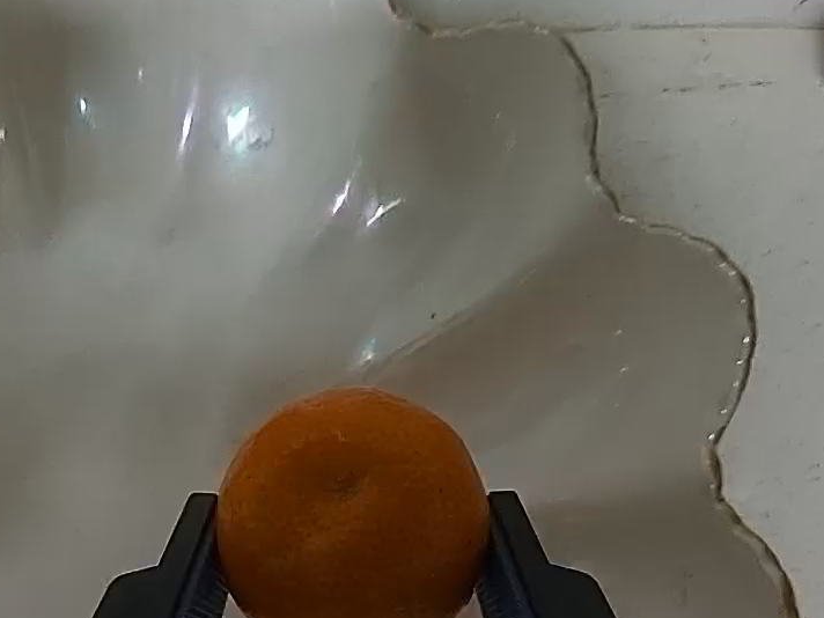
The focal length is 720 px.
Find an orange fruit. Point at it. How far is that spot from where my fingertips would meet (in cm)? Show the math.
Where the fingertips would meet: at (358, 515), depth ≈ 12.9 cm
Orange fruit: at (351, 523), depth ≈ 9.6 cm
Ahead = object depth - fingertip depth = 9.6 - 12.9 = -3.3 cm
Right of the fingertips ≈ -0.1 cm
Down from the fingertips ≈ -0.8 cm
Straight-line distance = √(ahead² + right² + down²) = √((-3.3)² + (-0.1)² + (-0.8)²) = 3.4 cm
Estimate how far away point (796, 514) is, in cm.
17.2
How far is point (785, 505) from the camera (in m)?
0.173
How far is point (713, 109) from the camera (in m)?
0.225
